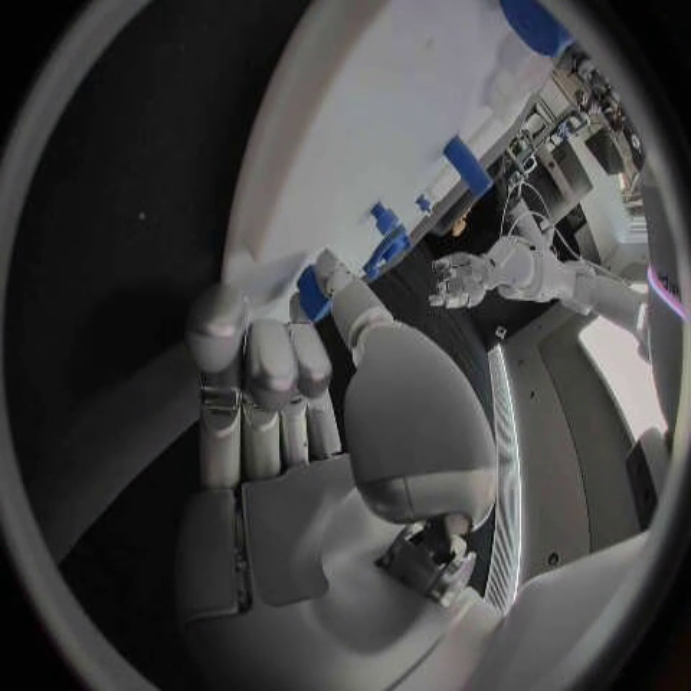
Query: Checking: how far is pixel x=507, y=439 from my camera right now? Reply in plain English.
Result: It's roughly 134.5 cm from the lens.
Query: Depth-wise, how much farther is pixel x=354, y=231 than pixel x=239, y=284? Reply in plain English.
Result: About 3.7 cm further away.
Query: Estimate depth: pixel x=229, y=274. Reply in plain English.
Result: Maybe 7.9 cm.
